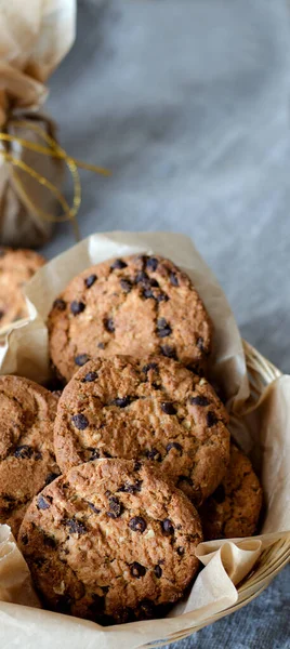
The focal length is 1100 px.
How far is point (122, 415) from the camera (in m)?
0.417
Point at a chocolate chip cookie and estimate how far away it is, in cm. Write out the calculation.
Position in the image: (111, 542)
Edge pixels: (18, 542), (200, 540)
Size in the image = √((200 - 18)² + (542 - 540)²) = 182 px
Real size ≈ 6.4 cm
Depth = focal length × real size / size in the image = 1100 × 6.4 / 182 = 38.7 cm
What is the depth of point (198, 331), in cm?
45.6
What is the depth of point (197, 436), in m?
0.421
